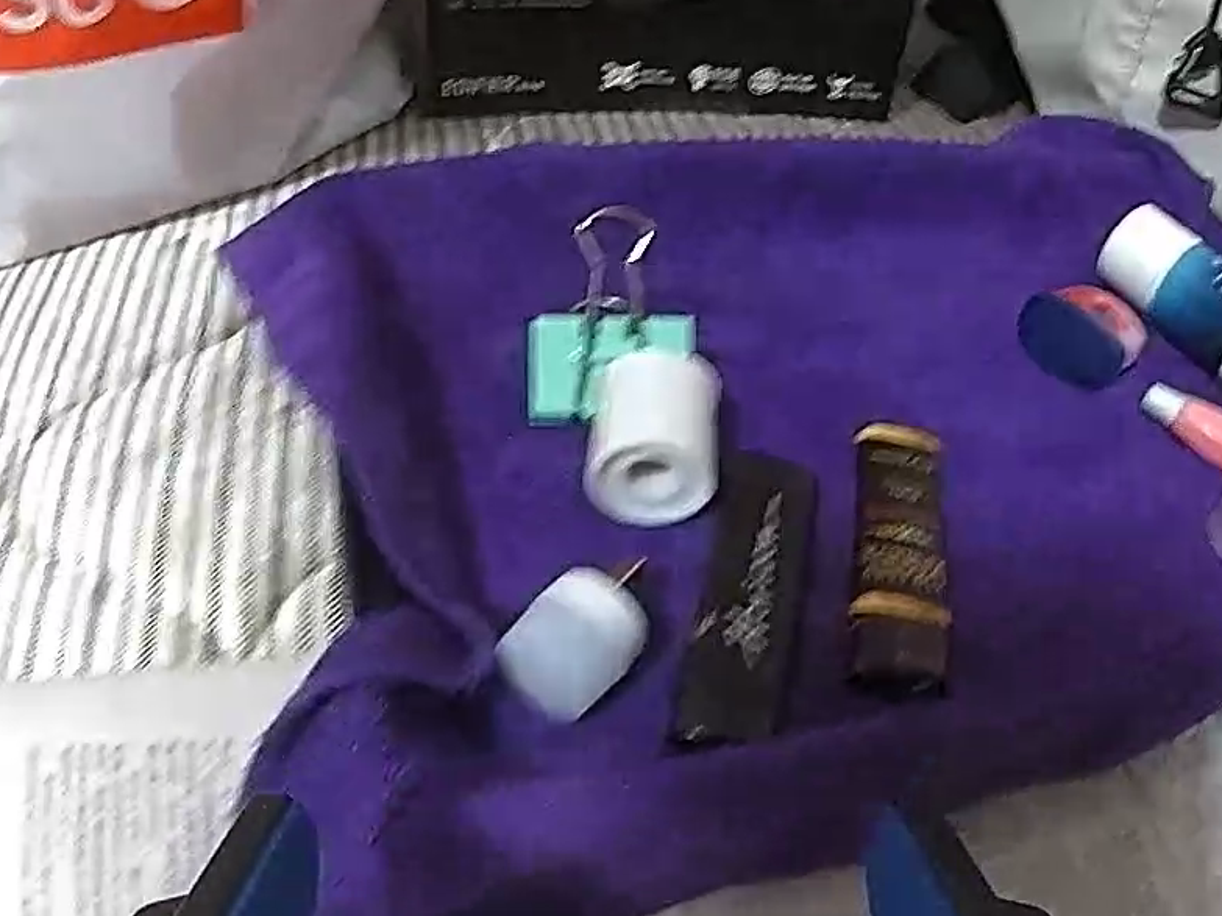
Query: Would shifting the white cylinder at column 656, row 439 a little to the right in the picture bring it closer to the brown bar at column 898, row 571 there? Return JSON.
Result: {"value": "yes"}
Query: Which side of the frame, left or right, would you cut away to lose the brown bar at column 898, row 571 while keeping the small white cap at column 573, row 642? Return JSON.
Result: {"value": "right"}
